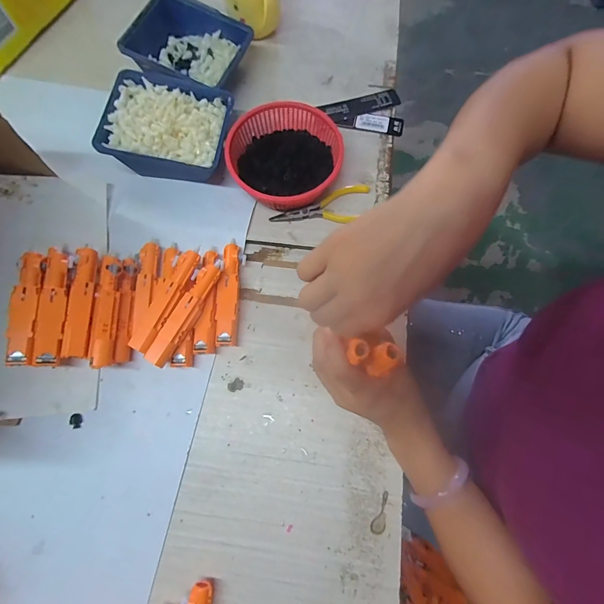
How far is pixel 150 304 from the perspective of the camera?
0.366 metres

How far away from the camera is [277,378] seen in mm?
368

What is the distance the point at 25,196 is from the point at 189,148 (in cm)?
20.2

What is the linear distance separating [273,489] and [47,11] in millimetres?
734

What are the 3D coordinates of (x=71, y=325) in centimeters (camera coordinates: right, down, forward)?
(-24.4, 2.5, 34.8)

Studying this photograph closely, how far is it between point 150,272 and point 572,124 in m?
0.421

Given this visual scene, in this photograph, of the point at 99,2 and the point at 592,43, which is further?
the point at 99,2

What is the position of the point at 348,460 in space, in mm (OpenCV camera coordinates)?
(48, 164, 341)

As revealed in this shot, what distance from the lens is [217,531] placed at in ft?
1.071

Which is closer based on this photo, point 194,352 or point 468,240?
point 468,240

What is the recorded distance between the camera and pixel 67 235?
398 mm

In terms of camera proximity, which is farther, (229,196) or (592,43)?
(229,196)

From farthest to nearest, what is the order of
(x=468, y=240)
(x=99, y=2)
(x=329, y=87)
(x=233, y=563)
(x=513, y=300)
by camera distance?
1. (x=513, y=300)
2. (x=99, y=2)
3. (x=329, y=87)
4. (x=233, y=563)
5. (x=468, y=240)

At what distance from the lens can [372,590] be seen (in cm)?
30.6

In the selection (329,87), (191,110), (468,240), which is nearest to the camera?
(468,240)

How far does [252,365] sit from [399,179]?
3.642 feet

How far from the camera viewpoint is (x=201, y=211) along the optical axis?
1.358 feet

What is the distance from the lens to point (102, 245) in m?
0.409

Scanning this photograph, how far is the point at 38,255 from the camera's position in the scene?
0.362m

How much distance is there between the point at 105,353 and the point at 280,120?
1.138ft

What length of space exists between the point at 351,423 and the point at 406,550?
483 millimetres

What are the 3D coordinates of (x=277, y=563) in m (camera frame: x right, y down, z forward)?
(-0.023, 0.251, 0.316)

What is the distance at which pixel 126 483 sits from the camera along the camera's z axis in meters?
0.341
